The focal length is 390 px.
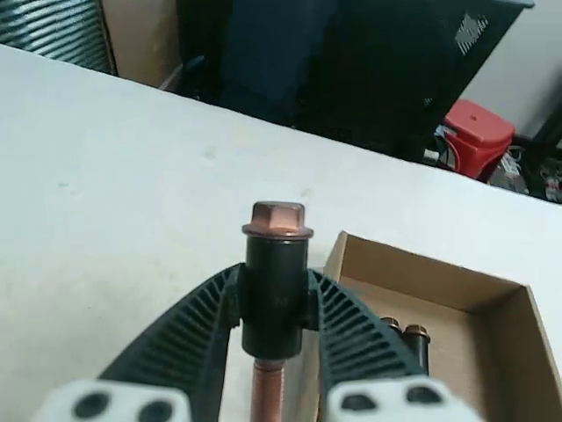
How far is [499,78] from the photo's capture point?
1893 mm

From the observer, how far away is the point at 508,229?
0.449m

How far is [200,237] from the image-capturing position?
35.2 cm

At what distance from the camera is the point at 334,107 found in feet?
2.668

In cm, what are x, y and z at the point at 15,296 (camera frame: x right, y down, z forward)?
(-19.4, 6.1, 28.1)

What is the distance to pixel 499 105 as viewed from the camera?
6.479 ft

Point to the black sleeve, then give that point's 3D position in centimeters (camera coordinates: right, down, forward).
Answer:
(275, 298), at (-0.4, 2.7, 12.5)

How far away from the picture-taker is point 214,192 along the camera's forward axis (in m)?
0.401

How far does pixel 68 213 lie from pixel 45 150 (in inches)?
4.12

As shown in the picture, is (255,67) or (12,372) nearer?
(12,372)

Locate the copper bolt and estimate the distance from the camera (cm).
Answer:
(278,221), 12.5 cm

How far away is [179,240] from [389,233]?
20.6cm

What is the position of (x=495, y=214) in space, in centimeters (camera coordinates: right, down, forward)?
(24.2, 0.4, 46.6)

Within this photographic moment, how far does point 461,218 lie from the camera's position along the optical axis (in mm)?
446

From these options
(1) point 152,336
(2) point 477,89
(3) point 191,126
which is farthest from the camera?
(2) point 477,89

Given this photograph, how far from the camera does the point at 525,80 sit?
188.6cm

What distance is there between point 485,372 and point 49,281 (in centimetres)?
33.5

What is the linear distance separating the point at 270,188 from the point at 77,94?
283 mm

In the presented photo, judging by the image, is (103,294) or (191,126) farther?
(191,126)
